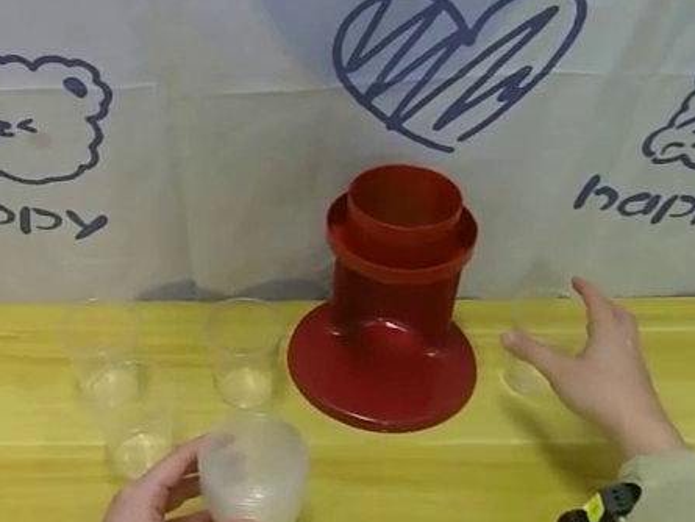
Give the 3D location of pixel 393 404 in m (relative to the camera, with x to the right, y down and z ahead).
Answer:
(0.039, 0.145, 0.760)

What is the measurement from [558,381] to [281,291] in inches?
11.73

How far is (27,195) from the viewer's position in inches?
26.25

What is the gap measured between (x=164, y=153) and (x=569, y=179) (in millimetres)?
354

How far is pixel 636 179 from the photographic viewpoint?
28.52 inches

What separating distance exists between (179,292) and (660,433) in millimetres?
447

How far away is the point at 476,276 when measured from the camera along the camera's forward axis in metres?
0.817

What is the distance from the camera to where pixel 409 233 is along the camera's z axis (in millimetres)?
616

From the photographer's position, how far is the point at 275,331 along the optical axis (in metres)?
0.673

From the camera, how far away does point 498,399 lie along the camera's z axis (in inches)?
29.29

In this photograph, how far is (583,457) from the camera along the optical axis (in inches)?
27.38

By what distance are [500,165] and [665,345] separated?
256mm

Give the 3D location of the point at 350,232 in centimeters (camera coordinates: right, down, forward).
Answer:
(0.1, -2.6, 62.6)

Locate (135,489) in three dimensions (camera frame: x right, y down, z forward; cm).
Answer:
(-13.7, 16.2, 51.1)

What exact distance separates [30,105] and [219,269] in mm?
261

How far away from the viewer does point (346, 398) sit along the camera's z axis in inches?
29.96

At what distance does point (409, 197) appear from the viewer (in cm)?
61.9
